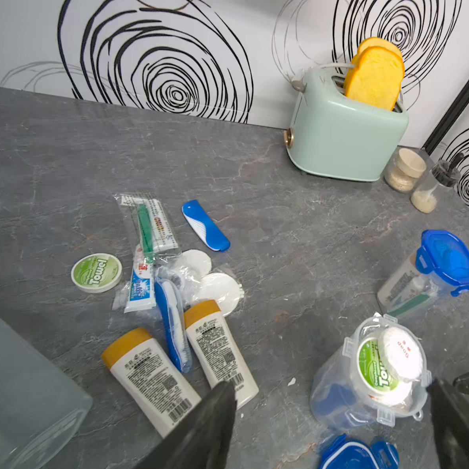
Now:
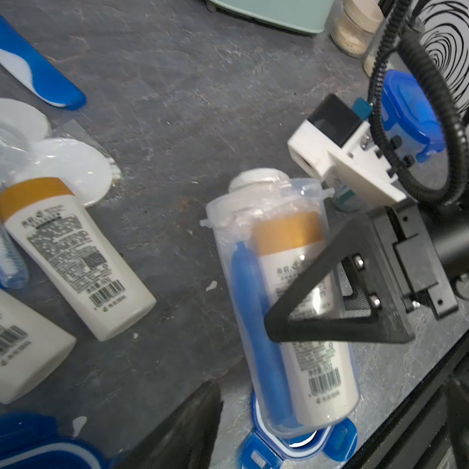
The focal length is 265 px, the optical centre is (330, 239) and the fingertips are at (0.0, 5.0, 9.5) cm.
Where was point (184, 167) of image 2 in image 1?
[280, 288]
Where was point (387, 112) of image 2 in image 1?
[426, 263]
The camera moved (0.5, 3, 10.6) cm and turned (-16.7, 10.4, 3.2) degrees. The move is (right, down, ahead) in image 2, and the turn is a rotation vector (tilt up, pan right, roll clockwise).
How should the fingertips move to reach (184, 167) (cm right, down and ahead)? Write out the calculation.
Same point in image 1: (280, 288)
Lens distortion: small, but non-square pixels can throw off triangulation
Depth ~ 27.2 cm
Right of the camera ~ -15.0 cm
Down from the camera ~ -7.0 cm
Offset = (right, down, depth) - fingertips = (-15.0, -7.0, 27.2) - (0.0, 5.0, 9.5) = (-15.0, -12.0, 17.7) cm
Is that point where the fingertips would close? no
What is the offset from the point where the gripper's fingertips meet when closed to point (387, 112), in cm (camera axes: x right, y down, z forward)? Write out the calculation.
Same point in image 1: (426, 263)
Lens distortion: small, but non-square pixels can throw off triangulation
Depth ~ 24.5 cm
Right of the camera ~ 5.3 cm
Down from the camera ~ -11.0 cm
Offset = (right, down, depth) - fingertips = (5.3, -11.0, 24.5) - (0.0, 5.0, 9.5) = (5.3, -16.0, 15.0) cm
Is that point where the fingertips would close? no
